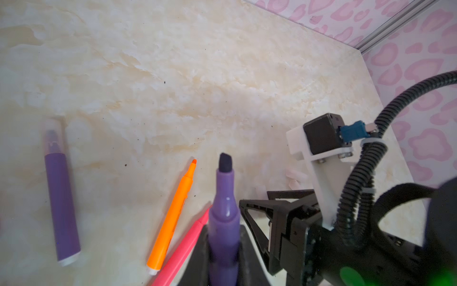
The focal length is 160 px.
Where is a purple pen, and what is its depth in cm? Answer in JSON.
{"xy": [224, 211], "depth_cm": 6.8}
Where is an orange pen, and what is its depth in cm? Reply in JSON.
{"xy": [156, 259], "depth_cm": 16.5}
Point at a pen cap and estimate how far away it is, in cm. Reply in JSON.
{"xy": [51, 129], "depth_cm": 17.2}
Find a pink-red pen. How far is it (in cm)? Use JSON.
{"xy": [165, 276], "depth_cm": 16.6}
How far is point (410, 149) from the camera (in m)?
0.510
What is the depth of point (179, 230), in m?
0.193
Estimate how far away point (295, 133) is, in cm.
16.0
